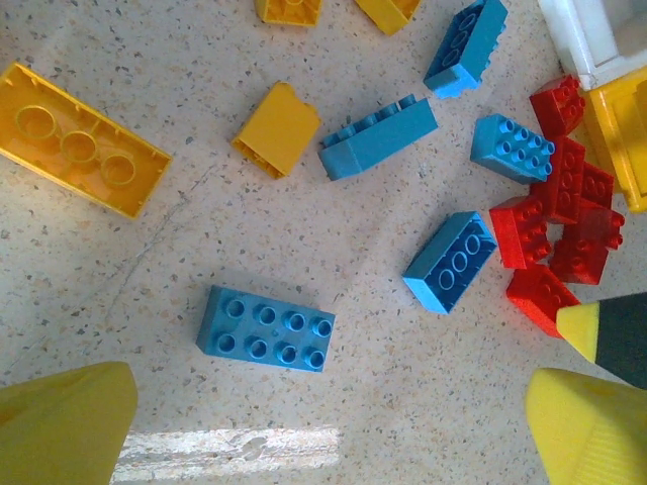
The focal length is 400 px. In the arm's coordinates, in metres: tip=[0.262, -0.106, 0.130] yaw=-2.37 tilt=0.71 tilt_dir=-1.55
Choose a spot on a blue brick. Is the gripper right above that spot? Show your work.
Blue brick: pixel (248, 327)
Going straight down, the gripper lands at: (218, 321)
Error right in the picture ≈ 0.015 m
Error up in the picture ≈ -0.005 m
Picture right, in the arm's axes = (cos(yaw), sin(yaw)) = (cos(-2.37), sin(-2.37)) = (-0.717, -0.697)
Picture up, in the arm's axes = (-sin(yaw), cos(yaw)) = (0.697, -0.717)
Move = error right × picture right + error up × picture up = 0.015 × (-0.717, -0.697) + (-0.005) × (0.697, -0.717) = (-0.014, -0.007) m
New position = tip + move = (0.262, -0.106) + (-0.014, -0.007) = (0.248, -0.113) m
Length of the move = √((-0.014)² + (-0.007)²) = 0.016 m
Lined up (within 0.02 m)? 0.016 < 0.02, so yes
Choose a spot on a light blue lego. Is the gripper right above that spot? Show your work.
Light blue lego: pixel (506, 147)
Going straight down, the gripper lands at: (218, 321)
Error right in the picture ≈ 0.198 m
Error up in the picture ≈ 0.106 m
Picture right, in the arm's axes = (cos(yaw), sin(yaw)) = (cos(-2.37), sin(-2.37)) = (-0.717, -0.697)
Picture up, in the arm's axes = (-sin(yaw), cos(yaw)) = (0.697, -0.717)
Move = error right × picture right + error up × picture up = 0.198 × (-0.717, -0.697) + 0.106 × (0.697, -0.717) = (-0.068, -0.214) m
New position = tip + move = (0.262, -0.106) + (-0.068, -0.214) = (0.194, -0.320) m
Length of the move = √((-0.068)² + (-0.214)²) = 0.225 m
Lined up (within 0.02 m)? 0.225 ≥ 0.02, so no
